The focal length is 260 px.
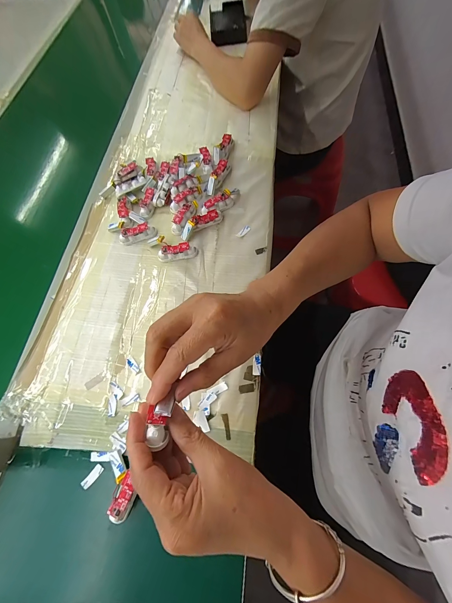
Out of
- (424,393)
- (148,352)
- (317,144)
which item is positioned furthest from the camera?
(317,144)

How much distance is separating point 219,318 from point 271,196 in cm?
33.9

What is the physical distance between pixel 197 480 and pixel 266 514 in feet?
0.173

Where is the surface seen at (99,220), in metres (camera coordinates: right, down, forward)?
(-0.225, -0.144, 0.459)

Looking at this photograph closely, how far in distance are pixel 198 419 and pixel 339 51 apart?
81.8 centimetres

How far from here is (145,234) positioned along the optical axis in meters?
0.435

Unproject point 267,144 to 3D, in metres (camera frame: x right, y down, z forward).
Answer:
(0.080, -0.305, 0.503)

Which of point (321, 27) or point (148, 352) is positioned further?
point (321, 27)

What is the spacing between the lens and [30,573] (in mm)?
278

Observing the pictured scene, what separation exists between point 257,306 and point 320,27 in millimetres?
618

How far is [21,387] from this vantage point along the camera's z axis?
349 mm

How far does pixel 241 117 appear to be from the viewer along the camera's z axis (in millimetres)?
539

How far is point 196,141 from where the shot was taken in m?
0.519

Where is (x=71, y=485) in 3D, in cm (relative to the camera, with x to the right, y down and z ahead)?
(-18.4, 21.9, 30.7)

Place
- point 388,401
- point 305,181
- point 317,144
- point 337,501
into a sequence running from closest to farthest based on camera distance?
1. point 388,401
2. point 337,501
3. point 317,144
4. point 305,181

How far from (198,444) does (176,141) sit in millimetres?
552

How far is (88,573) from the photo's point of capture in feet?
0.902

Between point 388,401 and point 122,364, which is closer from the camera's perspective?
point 388,401

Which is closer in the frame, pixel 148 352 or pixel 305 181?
pixel 148 352

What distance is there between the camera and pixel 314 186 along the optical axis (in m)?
0.914

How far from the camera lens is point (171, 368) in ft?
0.642

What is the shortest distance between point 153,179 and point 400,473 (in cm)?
53.6

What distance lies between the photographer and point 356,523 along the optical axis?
1.161ft
